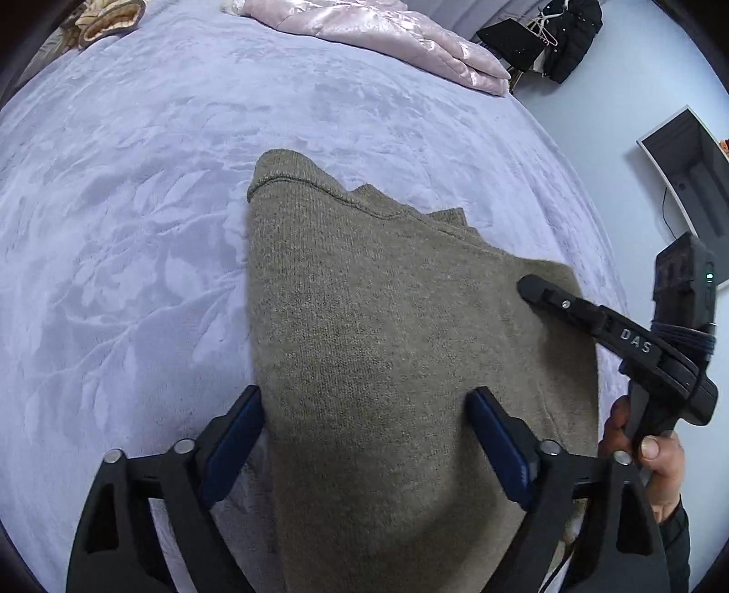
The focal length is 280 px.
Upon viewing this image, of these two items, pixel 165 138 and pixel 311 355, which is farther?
pixel 165 138

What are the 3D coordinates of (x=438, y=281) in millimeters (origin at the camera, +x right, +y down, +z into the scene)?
(39, -17, 151)

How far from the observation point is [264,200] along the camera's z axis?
123 millimetres

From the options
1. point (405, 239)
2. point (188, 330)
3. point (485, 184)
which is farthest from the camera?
point (485, 184)

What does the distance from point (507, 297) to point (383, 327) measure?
10.6 centimetres

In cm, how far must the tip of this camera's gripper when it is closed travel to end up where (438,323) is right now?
4.7

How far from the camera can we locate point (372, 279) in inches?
5.02

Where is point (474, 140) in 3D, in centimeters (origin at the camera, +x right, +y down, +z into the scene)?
(12.8, -20.6, 27.4)

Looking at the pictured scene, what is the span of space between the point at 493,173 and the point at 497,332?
20.9 centimetres

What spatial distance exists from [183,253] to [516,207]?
30.6cm

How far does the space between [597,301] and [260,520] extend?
0.438 m

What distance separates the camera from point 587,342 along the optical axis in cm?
15.9

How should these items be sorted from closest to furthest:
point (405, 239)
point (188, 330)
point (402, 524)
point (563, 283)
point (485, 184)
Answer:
point (402, 524) < point (188, 330) < point (405, 239) < point (563, 283) < point (485, 184)

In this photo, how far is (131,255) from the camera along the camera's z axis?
10.4 cm

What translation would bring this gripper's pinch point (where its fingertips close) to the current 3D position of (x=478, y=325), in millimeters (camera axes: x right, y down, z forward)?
(64, -28, 21)

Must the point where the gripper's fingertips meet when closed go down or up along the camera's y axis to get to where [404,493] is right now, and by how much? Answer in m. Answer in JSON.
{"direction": "down", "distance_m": 0.035}

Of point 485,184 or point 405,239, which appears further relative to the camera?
point 485,184

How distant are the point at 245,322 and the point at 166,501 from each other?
8.9 cm

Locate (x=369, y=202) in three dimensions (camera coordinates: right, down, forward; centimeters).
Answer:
(0.1, -6.3, 15.2)

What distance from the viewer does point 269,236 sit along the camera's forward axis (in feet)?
0.382

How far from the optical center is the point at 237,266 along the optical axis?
127 mm

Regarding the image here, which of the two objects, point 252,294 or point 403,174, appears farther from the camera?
point 403,174

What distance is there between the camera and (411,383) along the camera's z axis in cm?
11.2

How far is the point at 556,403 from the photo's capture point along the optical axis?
0.515 ft

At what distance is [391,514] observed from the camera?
87 mm

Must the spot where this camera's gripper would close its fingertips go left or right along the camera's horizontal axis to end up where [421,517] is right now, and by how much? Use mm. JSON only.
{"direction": "right", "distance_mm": 22}

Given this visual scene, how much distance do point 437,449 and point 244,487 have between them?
0.086 m
